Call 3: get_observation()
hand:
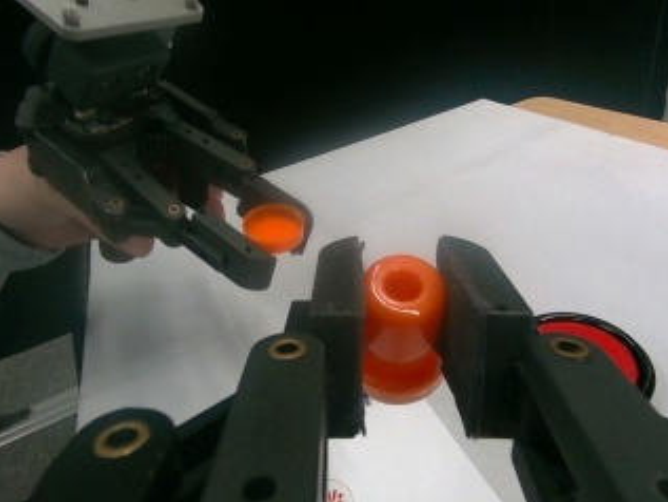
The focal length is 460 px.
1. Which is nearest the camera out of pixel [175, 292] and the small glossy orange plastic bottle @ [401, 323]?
The small glossy orange plastic bottle @ [401, 323]
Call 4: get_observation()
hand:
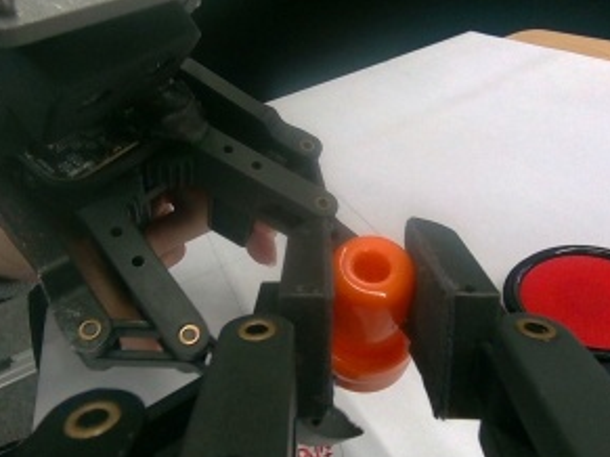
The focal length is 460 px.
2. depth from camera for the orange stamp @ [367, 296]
0.087 meters
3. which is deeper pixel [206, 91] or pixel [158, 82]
Pixel [206, 91]
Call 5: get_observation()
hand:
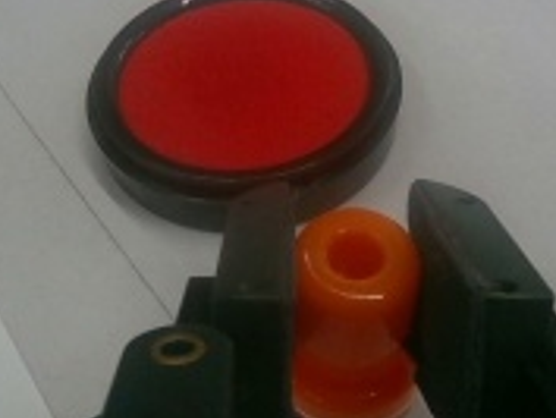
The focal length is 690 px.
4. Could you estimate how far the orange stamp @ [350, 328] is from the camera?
0.087 meters
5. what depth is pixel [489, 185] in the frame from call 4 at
0.290 meters
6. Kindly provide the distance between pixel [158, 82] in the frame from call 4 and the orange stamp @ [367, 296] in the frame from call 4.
0.082 meters
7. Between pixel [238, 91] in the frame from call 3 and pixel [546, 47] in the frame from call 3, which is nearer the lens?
Pixel [238, 91] in the frame from call 3
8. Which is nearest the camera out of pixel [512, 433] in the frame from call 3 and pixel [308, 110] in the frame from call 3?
Pixel [512, 433] in the frame from call 3
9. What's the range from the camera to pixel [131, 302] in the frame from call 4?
0.118 meters
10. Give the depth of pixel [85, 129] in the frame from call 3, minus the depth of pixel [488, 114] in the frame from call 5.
0.041 meters
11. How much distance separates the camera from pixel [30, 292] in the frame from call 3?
1.175 meters
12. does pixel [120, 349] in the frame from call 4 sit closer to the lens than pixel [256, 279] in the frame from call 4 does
Yes
